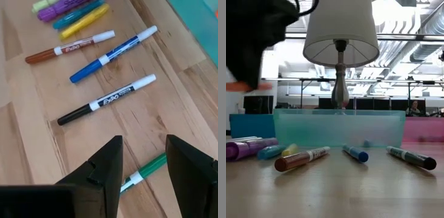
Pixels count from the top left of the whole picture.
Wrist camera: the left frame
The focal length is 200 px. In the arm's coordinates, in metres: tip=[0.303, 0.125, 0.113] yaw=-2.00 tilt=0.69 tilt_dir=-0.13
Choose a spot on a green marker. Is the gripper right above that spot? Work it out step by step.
Green marker: pixel (146, 171)
Where the gripper would land: (162, 156)
Error right in the picture ≈ -0.018 m
Error up in the picture ≈ -0.016 m
Picture right, in the arm's axes = (cos(yaw), sin(yaw)) = (cos(-2.00), sin(-2.00)) = (-0.416, -0.909)
Picture up, in the arm's axes = (-sin(yaw), cos(yaw)) = (0.909, -0.416)
Move = error right · picture right + error up · picture up = -0.018 · (-0.416, -0.909) + (-0.016) · (0.909, -0.416) = (-0.007, 0.023) m
Goal = tip + move = (0.303, 0.125) + (-0.007, 0.023) = (0.296, 0.148) m
Distance to move = √((-0.007)² + 0.023²) = 0.024 m
Lined up (within 0.02 m)? 0.024 ≥ 0.02, so no
